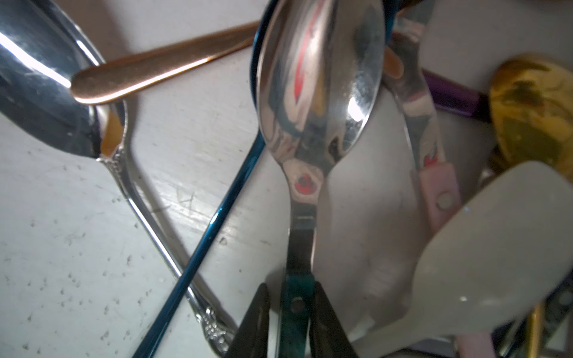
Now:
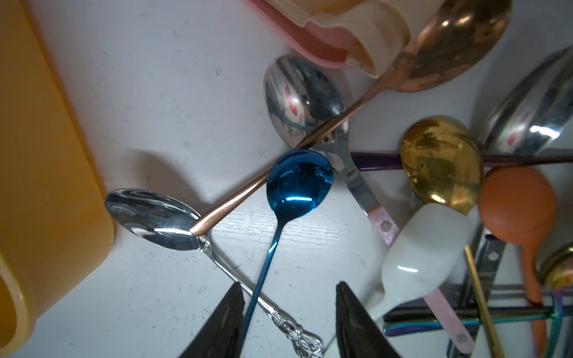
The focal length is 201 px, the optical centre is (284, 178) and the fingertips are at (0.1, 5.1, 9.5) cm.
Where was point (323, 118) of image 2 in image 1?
out of view
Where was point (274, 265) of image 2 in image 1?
[225, 227]
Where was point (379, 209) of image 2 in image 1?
[444, 167]
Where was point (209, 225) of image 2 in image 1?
[118, 92]
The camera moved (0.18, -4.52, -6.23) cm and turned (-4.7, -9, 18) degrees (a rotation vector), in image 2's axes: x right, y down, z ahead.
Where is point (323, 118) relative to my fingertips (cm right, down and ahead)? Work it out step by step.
Match in image 1: out of view, so can't triangulate
Estimated depth: about 10.6 cm
Right of the camera: about 2.0 cm
Down from the camera: about -2.9 cm
Offset = (right, down, depth) - fingertips = (2.0, -2.9, 10.6) - (0.1, 5.1, 9.5) = (1.9, -8.0, 1.1) cm
Between the fingers? no
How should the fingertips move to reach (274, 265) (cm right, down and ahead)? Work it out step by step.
Match in image 1: (225, 227)
Lens distortion: small, but non-square pixels can throw off triangulation
Estimated depth: about 15.6 cm
Right of the camera: about -0.8 cm
Down from the camera: about 6.3 cm
Offset = (right, down, depth) - fingertips = (-0.8, 6.3, 15.6) - (0.1, 5.1, 9.5) = (-0.9, 1.2, 6.1) cm
Between the fingers? no
